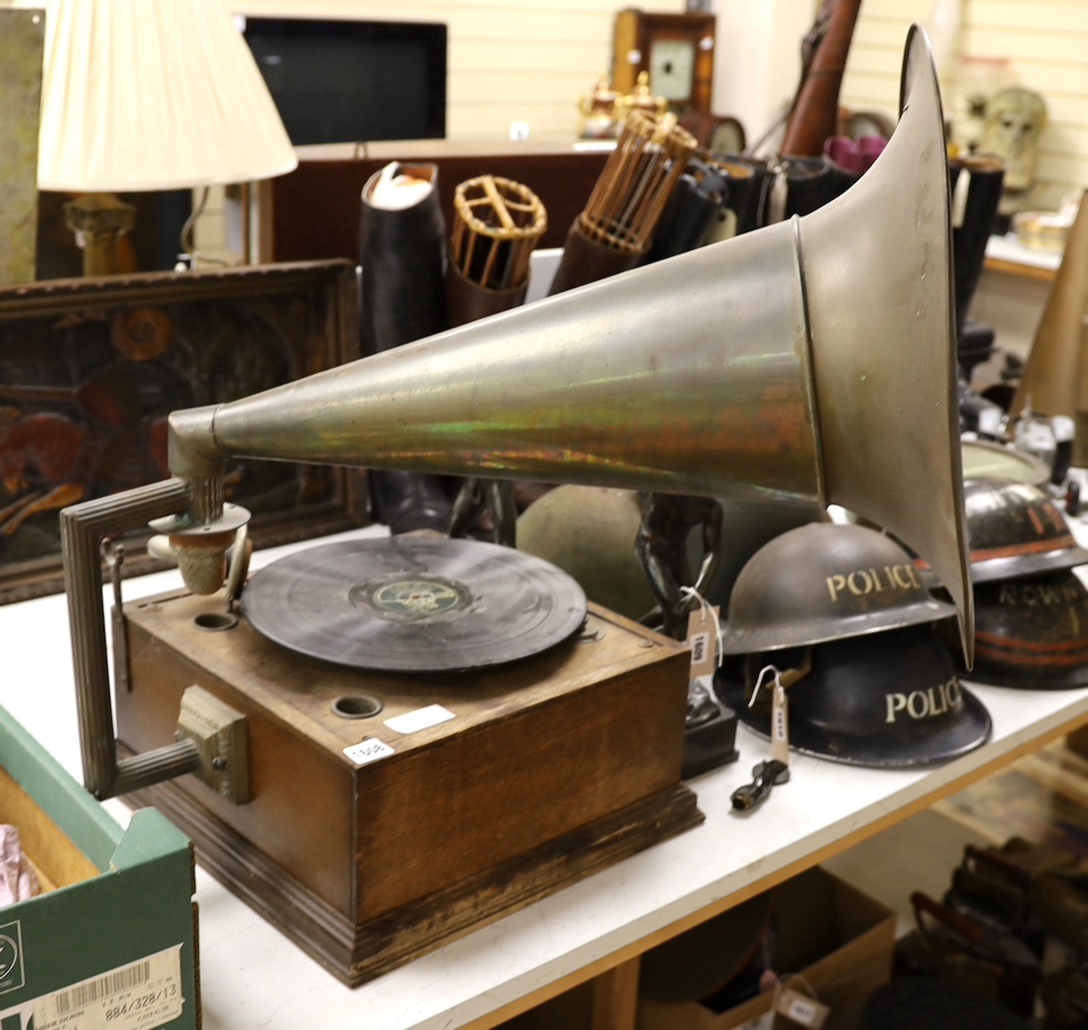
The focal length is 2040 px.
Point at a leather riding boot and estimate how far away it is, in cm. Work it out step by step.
Pixel: (401, 321)
Edge pixels: (401, 165), (408, 529)
Apparent size = sqrt((408 - 401)**2 + (529 - 165)**2) = 364 px
Real size ~ 41.1 cm
Depth = focal length * real size / apparent size = 2040 * 41.1 / 364 = 230.3 cm
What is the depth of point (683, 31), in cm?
525.1
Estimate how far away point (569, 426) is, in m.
1.499
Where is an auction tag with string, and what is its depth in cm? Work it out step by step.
Pixel: (779, 724)
Edge pixels: (778, 675), (782, 764)
Apparent size = sqrt((782 - 778)**2 + (764 - 675)**2) = 89 px
Real size ~ 8.2 cm
Depth = focal length * real size / apparent size = 2040 * 8.2 / 89 = 188.0 cm
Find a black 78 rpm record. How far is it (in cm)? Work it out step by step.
Pixel: (415, 605)
Edge pixels: (242, 601), (585, 608)
Apparent size = sqrt((585 - 242)**2 + (608 - 601)**2) = 343 px
Real size ~ 29.5 cm
Depth = focal length * real size / apparent size = 2040 * 29.5 / 343 = 175.5 cm
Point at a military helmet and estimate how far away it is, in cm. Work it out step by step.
Pixel: (866, 698)
Edge pixels: (716, 685), (988, 713)
Apparent size = sqrt((988 - 716)**2 + (713 - 685)**2) = 273 px
Real size ~ 26.2 cm
Depth = focal length * real size / apparent size = 2040 * 26.2 / 273 = 195.8 cm
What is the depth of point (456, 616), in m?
1.737
